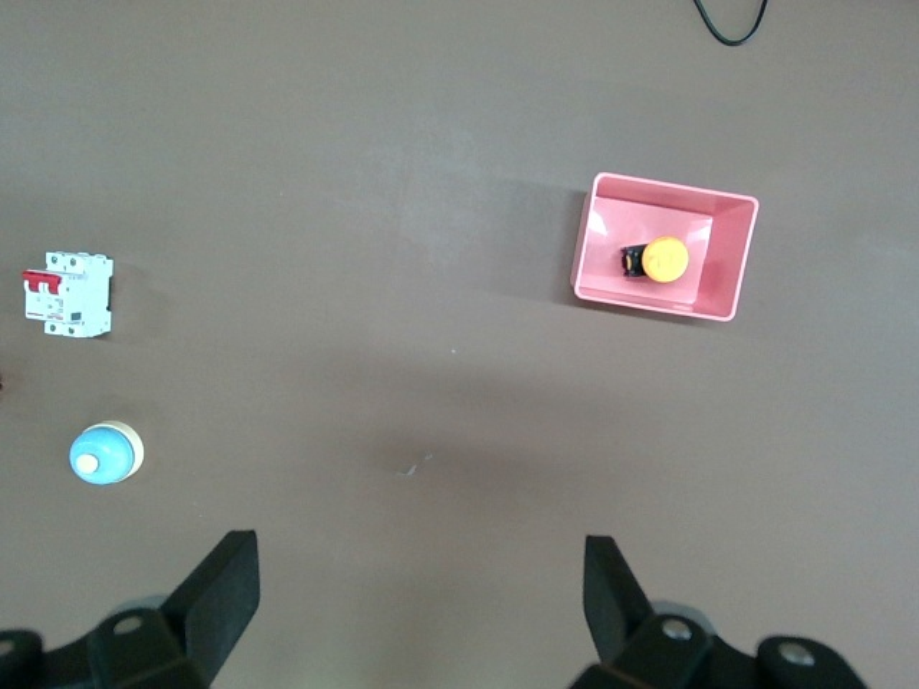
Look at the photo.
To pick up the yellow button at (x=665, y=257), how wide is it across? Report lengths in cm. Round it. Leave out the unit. 4
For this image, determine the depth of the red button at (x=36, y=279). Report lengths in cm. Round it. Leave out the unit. 49
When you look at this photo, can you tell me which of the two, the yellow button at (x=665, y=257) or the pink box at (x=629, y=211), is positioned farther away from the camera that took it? pink box
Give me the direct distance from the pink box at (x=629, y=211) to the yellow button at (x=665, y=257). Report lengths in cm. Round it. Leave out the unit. 10
